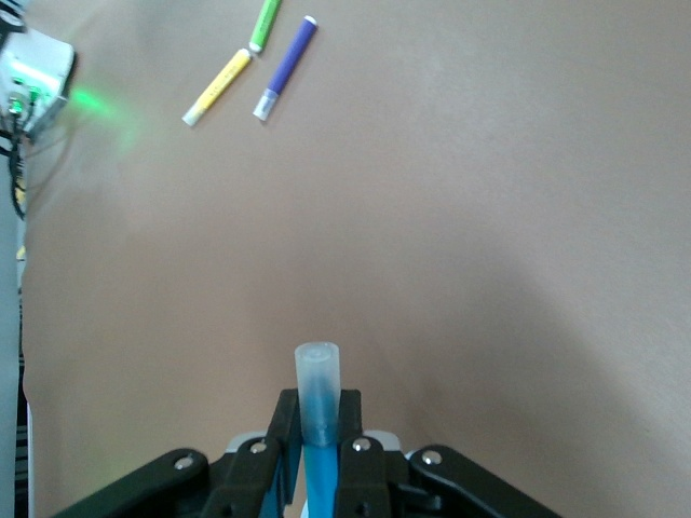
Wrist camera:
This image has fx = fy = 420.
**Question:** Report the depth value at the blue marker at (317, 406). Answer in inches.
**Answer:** Its depth is about 5.9 inches.

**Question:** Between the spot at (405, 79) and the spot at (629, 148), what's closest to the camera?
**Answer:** The spot at (629, 148), it seems.

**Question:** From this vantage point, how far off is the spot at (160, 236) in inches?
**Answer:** 22.6 inches from the camera.

